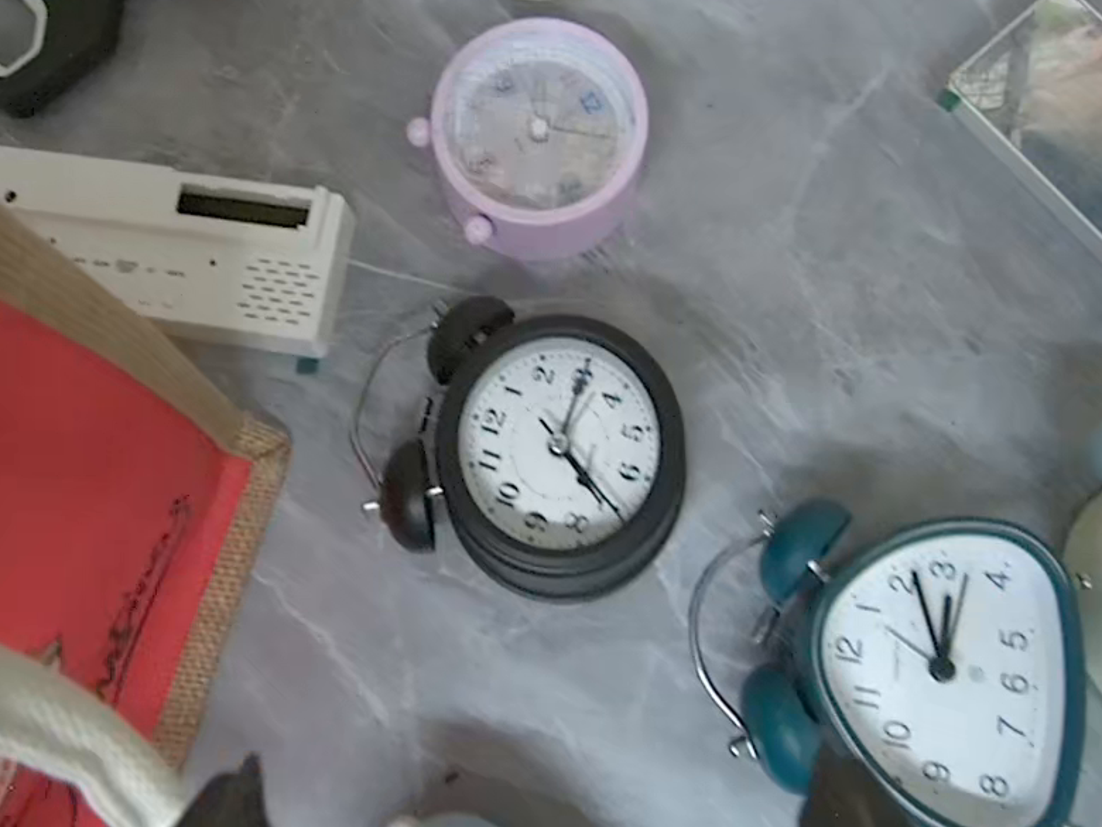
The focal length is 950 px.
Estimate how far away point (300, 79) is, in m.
0.413
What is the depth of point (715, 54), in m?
0.407
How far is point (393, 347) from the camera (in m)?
0.370
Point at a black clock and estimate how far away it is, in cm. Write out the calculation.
Location: (547, 451)
Edge pixels: (427, 411), (682, 499)
Apparent size = √((682 - 427)² + (499 - 411)²) = 270 px
True size ≈ 8.6 cm
Distance from the camera = focal length · true size / apparent size = 950 · 8.6 / 270 = 30.3 cm
